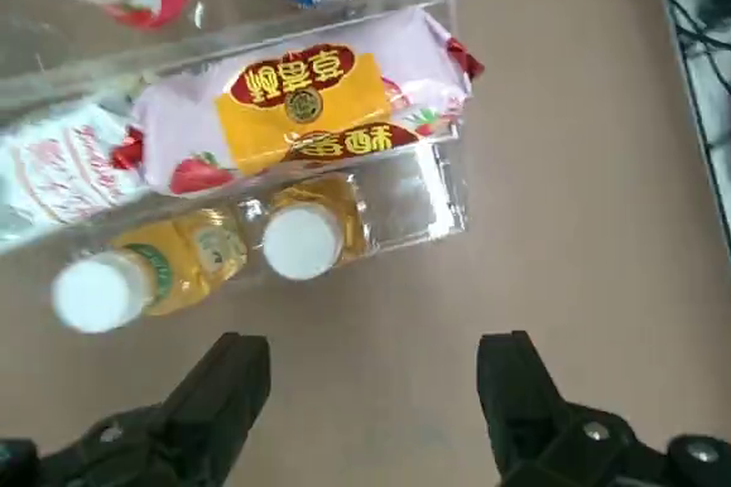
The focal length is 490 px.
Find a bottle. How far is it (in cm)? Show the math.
Location: (158, 269)
Edge pixels: (134, 230), (162, 315)
Size in the image = sqrt((162 - 134)^2 + (315 - 230)^2) = 89 px
Actual size ≈ 5.6 cm
Distance = focal length * actual size / size in the image = 490 * 5.6 / 89 = 30.8 cm
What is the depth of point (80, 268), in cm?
24.9
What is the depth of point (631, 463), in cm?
8.4
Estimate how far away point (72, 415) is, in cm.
41.2
